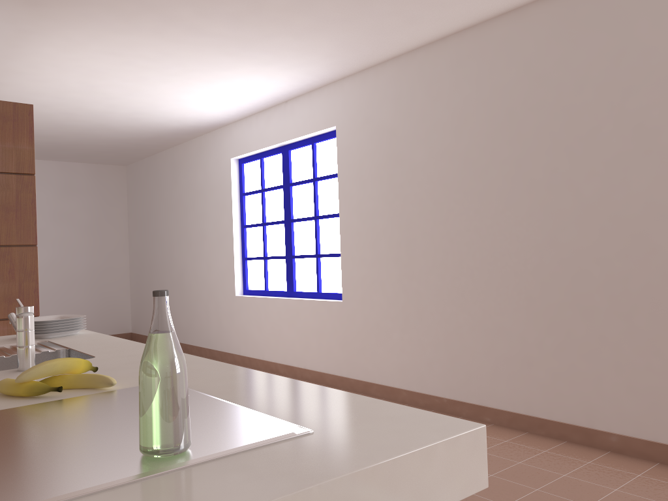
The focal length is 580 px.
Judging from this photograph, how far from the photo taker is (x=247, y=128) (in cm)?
576

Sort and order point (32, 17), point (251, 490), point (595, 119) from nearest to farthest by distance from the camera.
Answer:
point (251, 490), point (595, 119), point (32, 17)

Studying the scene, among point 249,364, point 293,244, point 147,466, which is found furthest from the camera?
point 249,364

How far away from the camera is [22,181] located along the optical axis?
127 inches

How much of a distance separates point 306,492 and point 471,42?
11.5ft

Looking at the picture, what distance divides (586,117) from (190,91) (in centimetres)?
313

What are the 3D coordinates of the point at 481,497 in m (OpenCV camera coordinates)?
(0.64, 1.08, 2.53)

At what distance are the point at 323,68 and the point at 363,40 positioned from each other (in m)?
0.59

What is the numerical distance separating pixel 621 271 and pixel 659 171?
53cm

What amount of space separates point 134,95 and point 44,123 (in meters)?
1.45

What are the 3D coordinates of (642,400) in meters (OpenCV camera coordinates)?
(1.56, 0.76, 2.91)

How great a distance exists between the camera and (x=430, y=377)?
13.1ft

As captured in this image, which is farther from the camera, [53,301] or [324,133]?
[53,301]

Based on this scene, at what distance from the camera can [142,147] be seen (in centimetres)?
703

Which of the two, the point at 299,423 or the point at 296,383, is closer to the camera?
the point at 299,423

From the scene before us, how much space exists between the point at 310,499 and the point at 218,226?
573 centimetres

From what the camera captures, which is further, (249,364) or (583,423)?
(249,364)

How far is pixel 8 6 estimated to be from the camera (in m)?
3.14

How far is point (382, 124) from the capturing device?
4.30m

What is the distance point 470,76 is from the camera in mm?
3679

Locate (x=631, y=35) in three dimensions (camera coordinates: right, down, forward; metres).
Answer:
(1.50, -1.08, 2.92)

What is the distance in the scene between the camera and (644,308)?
9.50 ft

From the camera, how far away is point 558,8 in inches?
127
